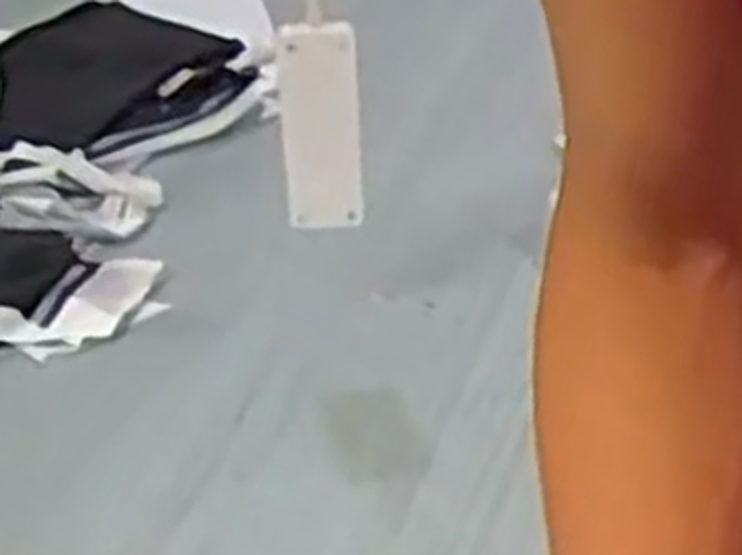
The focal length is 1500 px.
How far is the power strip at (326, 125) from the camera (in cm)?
81.9
